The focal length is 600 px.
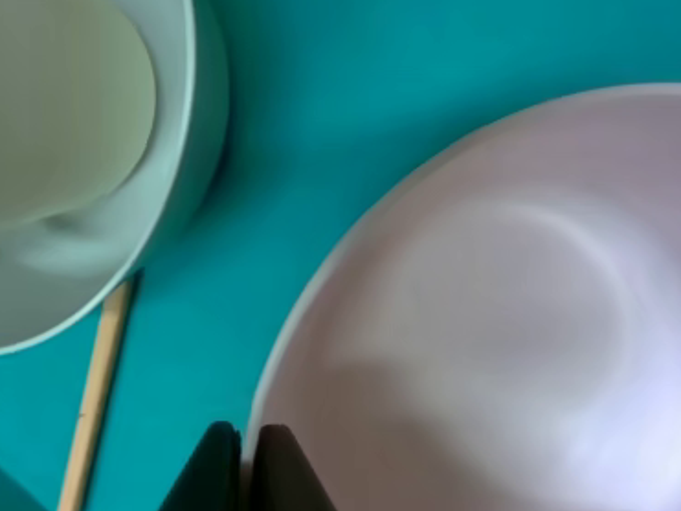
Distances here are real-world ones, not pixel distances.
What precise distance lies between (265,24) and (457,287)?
84mm

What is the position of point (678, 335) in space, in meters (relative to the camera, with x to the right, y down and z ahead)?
(0.068, 0.016, 0.134)

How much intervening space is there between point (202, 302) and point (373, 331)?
0.201 ft

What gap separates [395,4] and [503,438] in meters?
0.10

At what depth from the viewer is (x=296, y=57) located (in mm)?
154

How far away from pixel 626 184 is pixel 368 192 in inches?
2.29

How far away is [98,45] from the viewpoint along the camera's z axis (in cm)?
11.6

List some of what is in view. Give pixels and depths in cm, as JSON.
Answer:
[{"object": "emptied bowl", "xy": [491, 331], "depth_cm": 13.4}]

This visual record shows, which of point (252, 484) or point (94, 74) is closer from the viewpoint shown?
point (252, 484)

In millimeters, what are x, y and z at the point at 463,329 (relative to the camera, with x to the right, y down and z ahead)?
(25, 16, 133)

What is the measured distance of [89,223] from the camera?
16.3 cm

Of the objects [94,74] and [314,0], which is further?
[314,0]

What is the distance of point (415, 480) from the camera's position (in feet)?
0.43

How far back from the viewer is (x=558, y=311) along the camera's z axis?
134 millimetres

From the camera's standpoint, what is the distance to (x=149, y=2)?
0.502 ft

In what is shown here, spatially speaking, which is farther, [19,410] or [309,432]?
[19,410]

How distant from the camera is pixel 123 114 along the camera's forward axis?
13.3 centimetres

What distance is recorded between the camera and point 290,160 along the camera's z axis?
0.16m
